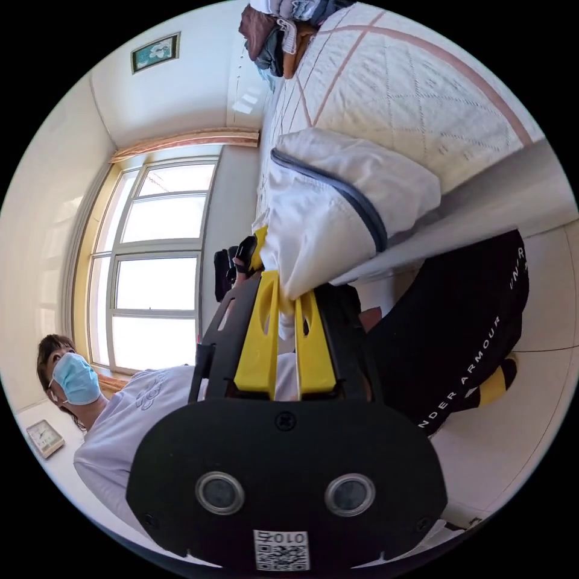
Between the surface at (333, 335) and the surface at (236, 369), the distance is five centimetres.
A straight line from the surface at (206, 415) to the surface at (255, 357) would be three centimetres long.
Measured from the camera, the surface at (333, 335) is eight centimetres away.
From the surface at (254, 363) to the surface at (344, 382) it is four centimetres.
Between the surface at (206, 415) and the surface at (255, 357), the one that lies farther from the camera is the surface at (255, 357).
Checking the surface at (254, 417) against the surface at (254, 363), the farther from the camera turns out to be the surface at (254, 363).
